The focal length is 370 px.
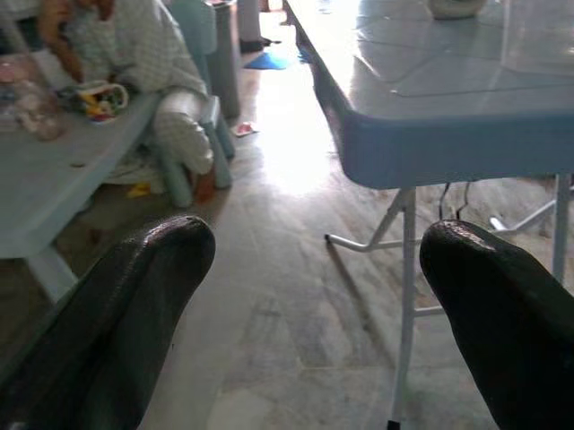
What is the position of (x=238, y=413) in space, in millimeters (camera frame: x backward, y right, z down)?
(-801, -112, 437)

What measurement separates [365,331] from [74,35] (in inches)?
44.16

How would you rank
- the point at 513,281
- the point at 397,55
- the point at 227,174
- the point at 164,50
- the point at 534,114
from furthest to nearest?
the point at 227,174
the point at 164,50
the point at 397,55
the point at 534,114
the point at 513,281

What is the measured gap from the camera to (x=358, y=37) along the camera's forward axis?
0.376 meters

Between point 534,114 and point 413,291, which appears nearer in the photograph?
point 534,114

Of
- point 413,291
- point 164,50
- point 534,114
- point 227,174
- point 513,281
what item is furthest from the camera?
point 227,174

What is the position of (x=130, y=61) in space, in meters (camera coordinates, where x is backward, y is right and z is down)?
(-1.050, -0.458, -0.444)

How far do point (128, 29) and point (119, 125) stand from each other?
304 millimetres

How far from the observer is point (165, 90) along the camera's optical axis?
1.117 metres

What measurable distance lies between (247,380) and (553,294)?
882 millimetres

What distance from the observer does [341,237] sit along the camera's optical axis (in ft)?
3.648

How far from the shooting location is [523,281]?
0.067m

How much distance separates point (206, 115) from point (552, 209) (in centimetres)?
103.2

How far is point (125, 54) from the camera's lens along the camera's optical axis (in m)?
1.051

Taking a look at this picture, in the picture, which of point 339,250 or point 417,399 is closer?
point 417,399

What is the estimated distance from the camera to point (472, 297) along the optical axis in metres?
0.080

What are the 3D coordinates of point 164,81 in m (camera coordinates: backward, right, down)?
(-1.089, -0.372, -0.398)

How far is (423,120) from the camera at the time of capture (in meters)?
0.202

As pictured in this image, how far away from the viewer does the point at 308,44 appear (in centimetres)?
38.8

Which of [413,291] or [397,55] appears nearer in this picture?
[397,55]

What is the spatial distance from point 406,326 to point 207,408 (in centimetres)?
47.6

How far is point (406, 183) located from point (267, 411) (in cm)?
75.0

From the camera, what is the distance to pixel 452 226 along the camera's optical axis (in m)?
0.093
